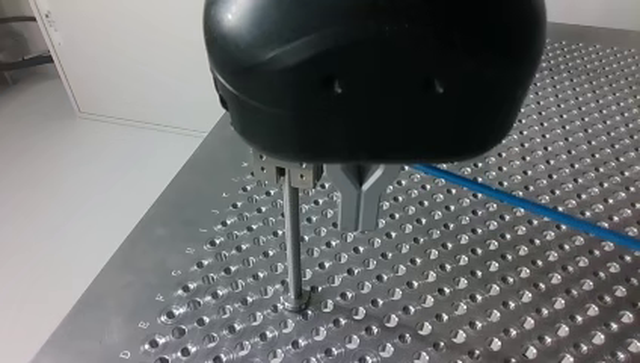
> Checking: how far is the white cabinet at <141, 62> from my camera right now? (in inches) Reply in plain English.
The white cabinet at <141, 62> lies at roughly 55.4 inches from the camera.
